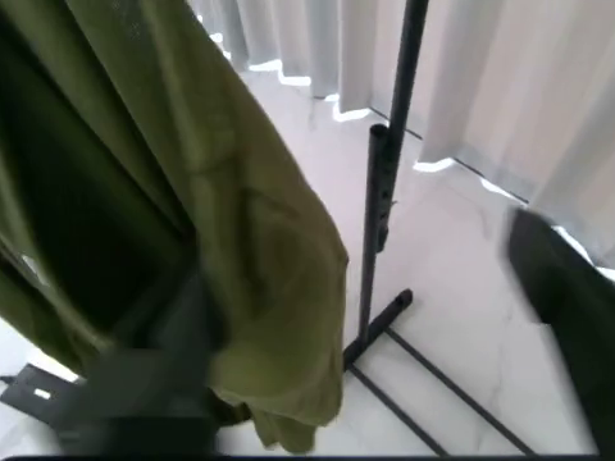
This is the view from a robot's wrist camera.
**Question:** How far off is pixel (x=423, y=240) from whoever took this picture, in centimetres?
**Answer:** Approximately 129.3 cm.

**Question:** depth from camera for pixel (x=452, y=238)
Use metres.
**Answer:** Approximately 1.287 m.

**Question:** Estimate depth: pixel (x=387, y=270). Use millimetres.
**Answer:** Approximately 1242 mm.

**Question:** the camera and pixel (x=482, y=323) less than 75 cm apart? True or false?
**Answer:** False.

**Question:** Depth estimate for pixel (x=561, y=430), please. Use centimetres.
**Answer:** Approximately 95.2 cm.

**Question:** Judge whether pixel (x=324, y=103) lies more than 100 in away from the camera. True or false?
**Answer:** False.

